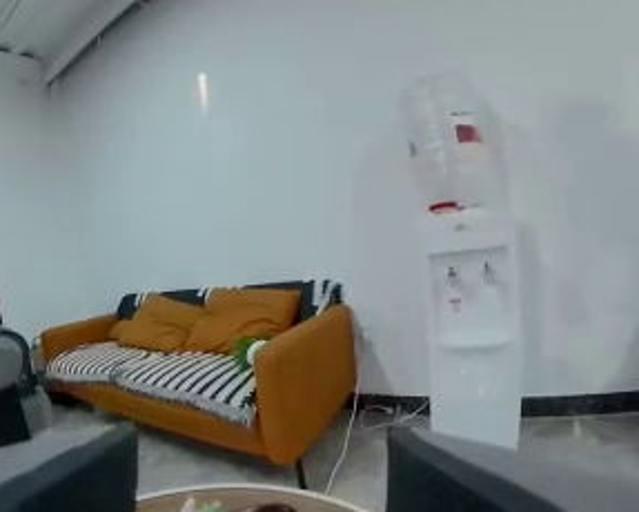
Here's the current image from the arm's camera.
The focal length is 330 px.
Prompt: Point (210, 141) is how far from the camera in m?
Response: around 1.84 meters

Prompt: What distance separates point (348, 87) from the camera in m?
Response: around 1.51 meters

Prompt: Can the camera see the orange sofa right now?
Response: yes

